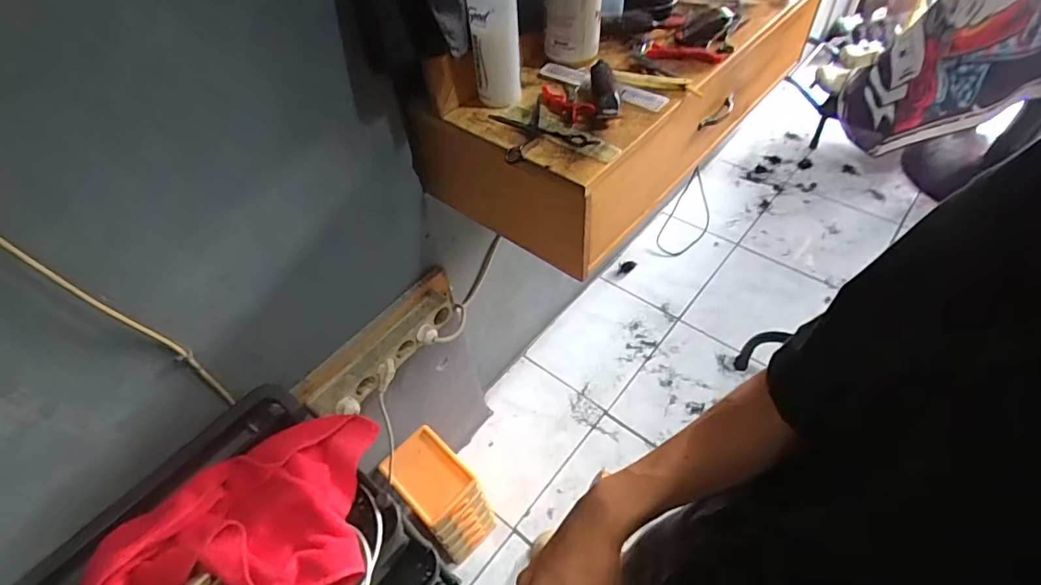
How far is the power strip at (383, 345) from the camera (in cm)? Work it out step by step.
Edge pixels: (310, 411), (451, 292)
Actual span across the view ≈ 30.7 cm
Apparent span = √((451 - 310)² + (411 - 292)²) = 185 px
Focal length ≈ 520 px
Depth = focal length × actual span / apparent span = 520 × 30.7 / 185 = 86.3 cm
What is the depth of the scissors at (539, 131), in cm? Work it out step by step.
Edge pixels: (489, 115), (605, 145)
Actual span across the view ≈ 16.3 cm
Apparent span = √((605 - 489)² + (145 - 115)²) = 120 px
Depth = focal length × actual span / apparent span = 520 × 16.3 / 120 = 70.6 cm
